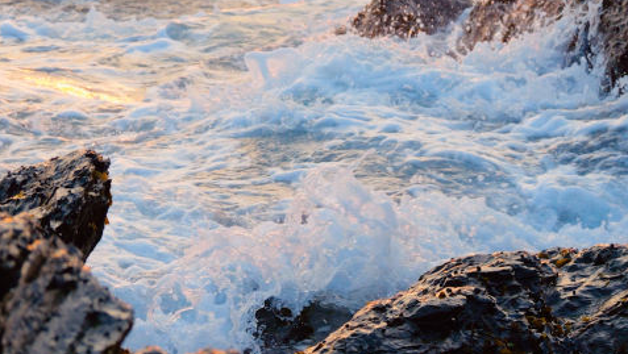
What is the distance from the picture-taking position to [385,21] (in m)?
9.32

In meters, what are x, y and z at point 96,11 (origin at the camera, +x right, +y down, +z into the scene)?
(-3.37, -2.58, 11.22)

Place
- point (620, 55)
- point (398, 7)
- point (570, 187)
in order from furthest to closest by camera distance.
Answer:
1. point (398, 7)
2. point (620, 55)
3. point (570, 187)

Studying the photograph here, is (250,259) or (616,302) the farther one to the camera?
(250,259)

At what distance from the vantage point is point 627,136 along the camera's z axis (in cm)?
610

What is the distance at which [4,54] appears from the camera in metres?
9.27

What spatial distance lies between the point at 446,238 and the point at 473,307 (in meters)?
1.90

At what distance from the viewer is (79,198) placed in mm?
2659

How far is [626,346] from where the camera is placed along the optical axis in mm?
2496

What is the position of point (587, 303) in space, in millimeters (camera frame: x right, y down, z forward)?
(980, 454, 2691)

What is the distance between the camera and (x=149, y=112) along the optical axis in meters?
7.33

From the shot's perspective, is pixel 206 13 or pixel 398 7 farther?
pixel 206 13

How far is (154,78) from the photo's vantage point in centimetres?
852

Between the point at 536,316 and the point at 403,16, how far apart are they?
7.11 m

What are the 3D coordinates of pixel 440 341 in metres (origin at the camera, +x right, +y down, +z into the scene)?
(0.43, 0.57, 2.55)

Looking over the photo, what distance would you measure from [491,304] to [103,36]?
879 cm

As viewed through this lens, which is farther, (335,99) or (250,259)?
(335,99)

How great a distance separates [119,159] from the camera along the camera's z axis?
242 inches

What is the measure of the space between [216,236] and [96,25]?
7.20 m

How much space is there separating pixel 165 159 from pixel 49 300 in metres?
4.87

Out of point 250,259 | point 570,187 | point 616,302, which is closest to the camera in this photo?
point 616,302

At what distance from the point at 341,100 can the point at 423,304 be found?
4.96m

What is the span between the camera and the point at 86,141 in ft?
21.5
